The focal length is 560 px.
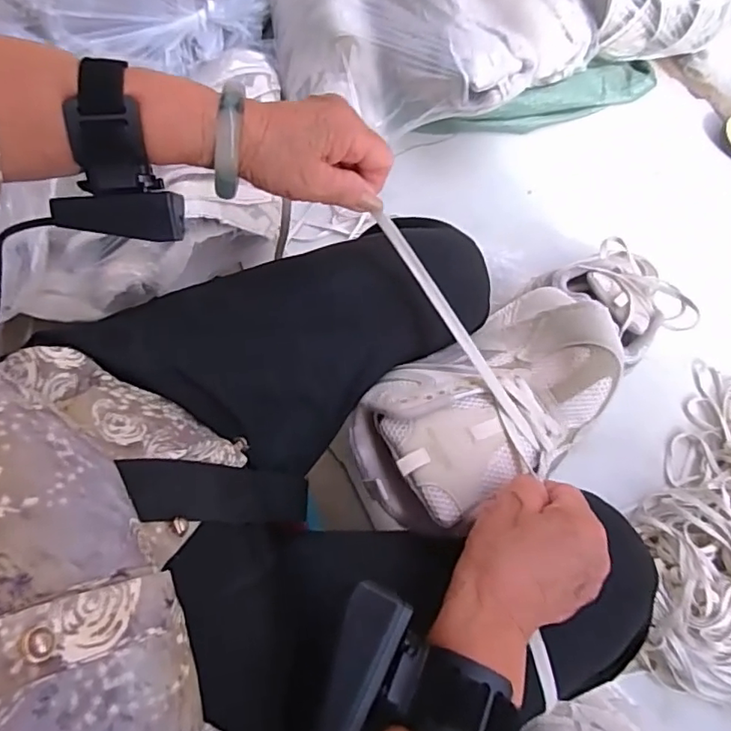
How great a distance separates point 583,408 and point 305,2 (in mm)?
714

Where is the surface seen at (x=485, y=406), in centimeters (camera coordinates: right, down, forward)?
(8.1, 2.6, 38.6)

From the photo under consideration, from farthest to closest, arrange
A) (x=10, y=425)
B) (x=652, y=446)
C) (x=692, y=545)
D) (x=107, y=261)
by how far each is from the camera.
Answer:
(x=652, y=446)
(x=692, y=545)
(x=107, y=261)
(x=10, y=425)

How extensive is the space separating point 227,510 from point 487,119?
0.787 m

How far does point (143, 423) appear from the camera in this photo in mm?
312

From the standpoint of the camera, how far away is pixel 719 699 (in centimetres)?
71.7

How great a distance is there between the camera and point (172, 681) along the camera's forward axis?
0.213m

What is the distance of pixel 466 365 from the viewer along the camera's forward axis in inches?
16.27

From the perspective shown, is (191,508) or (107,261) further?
(107,261)

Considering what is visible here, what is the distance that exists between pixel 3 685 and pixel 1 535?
4.3cm

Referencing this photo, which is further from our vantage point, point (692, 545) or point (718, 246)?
point (718, 246)

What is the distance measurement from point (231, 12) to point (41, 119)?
2.128 ft

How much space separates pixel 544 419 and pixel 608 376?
5.2 centimetres

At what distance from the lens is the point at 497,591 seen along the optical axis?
0.955 ft

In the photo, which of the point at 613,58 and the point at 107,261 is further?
the point at 613,58

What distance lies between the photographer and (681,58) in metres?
0.930

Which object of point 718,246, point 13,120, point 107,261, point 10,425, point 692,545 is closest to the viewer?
point 10,425

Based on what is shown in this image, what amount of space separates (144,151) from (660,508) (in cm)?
76.3

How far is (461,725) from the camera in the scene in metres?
0.252

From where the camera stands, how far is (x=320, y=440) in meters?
0.425

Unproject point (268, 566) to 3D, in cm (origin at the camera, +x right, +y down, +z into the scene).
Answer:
(-5.7, 11.5, 33.4)

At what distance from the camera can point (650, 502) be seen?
2.562ft

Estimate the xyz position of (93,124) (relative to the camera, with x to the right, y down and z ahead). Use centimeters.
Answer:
(-14.0, -12.5, 27.4)
